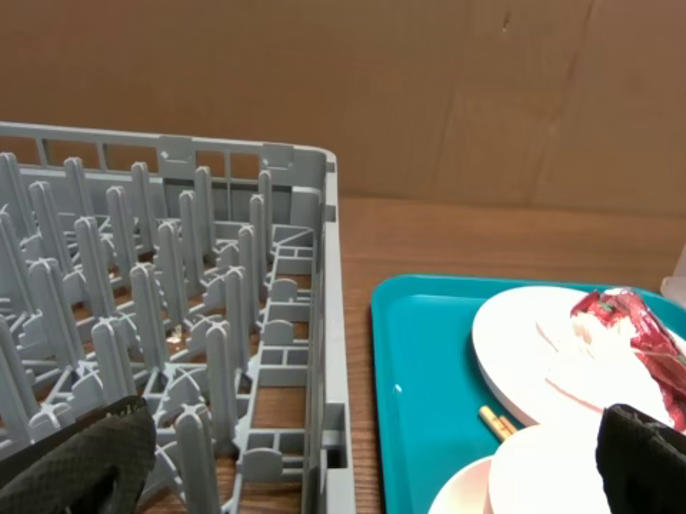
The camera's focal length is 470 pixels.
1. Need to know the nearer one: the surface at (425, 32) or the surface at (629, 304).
The surface at (629, 304).
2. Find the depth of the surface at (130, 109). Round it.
56 cm.
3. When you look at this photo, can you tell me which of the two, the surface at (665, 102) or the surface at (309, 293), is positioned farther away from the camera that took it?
The surface at (665, 102).
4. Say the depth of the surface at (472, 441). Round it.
29 cm.
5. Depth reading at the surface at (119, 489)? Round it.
9 cm.
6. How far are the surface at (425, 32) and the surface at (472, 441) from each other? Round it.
44 cm.
